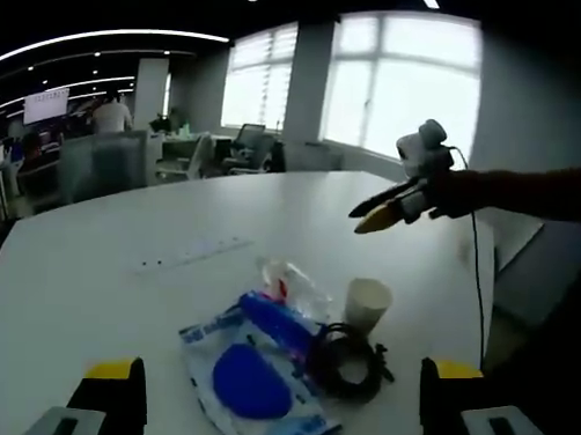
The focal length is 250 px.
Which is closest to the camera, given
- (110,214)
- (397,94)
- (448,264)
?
(448,264)

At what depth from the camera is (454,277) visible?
1.513 ft

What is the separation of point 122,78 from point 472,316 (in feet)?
21.003

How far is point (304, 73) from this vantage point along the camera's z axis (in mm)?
2761

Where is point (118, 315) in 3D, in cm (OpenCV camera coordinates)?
(-27.7, 14.6, 29.9)

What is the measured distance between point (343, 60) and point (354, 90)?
0.436m

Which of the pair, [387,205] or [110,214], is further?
[110,214]

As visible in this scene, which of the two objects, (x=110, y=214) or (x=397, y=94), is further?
(x=397, y=94)

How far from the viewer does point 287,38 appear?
9.594 ft

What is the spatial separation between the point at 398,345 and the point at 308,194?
60.8 cm

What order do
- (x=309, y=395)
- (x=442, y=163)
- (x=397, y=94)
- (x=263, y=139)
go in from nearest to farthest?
(x=309, y=395)
(x=442, y=163)
(x=397, y=94)
(x=263, y=139)

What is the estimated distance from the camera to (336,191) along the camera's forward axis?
35.23 inches

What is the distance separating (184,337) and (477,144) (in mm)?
2257

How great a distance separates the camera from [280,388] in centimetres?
23.2

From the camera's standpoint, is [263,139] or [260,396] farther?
[263,139]

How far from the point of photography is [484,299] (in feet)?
1.329

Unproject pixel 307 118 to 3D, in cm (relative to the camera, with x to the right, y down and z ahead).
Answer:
(19.9, -123.8, 289.6)

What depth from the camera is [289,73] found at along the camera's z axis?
2976 millimetres

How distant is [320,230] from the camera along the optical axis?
60.4 centimetres

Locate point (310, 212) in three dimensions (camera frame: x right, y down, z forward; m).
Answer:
(0.058, -0.015, 0.705)

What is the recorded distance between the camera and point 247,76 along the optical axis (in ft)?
12.194

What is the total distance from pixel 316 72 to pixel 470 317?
301.8 cm

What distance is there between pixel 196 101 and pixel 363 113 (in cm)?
421.5
